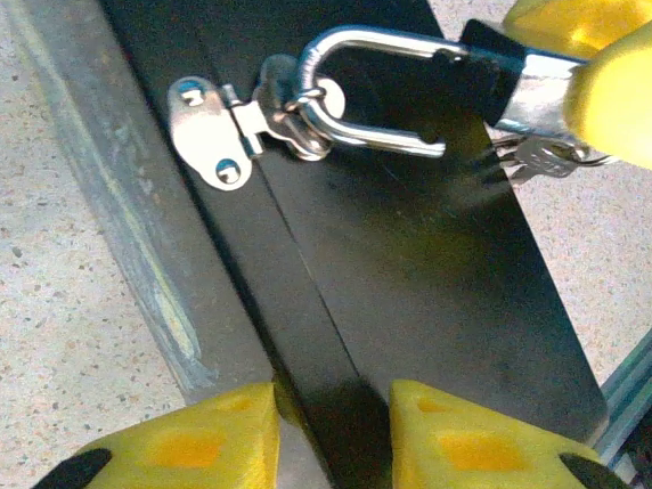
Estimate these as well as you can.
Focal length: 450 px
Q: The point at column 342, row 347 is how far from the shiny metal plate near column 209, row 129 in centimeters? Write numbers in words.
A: five centimetres
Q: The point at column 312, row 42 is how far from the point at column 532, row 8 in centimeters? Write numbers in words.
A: five centimetres
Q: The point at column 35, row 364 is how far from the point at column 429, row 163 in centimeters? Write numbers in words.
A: twenty-one centimetres
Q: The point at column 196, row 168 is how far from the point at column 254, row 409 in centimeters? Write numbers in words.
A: five centimetres
